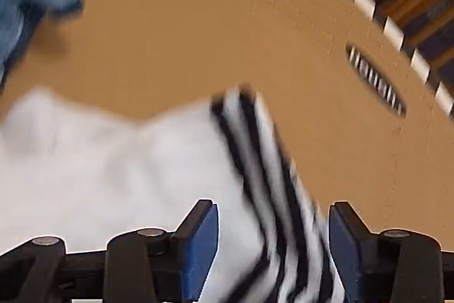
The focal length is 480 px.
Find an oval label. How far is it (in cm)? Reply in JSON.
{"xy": [365, 69], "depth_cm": 40.2}
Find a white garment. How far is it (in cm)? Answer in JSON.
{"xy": [83, 176], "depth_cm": 17.7}
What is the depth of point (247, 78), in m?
0.290
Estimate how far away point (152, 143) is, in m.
0.205
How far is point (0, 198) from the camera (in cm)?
14.8
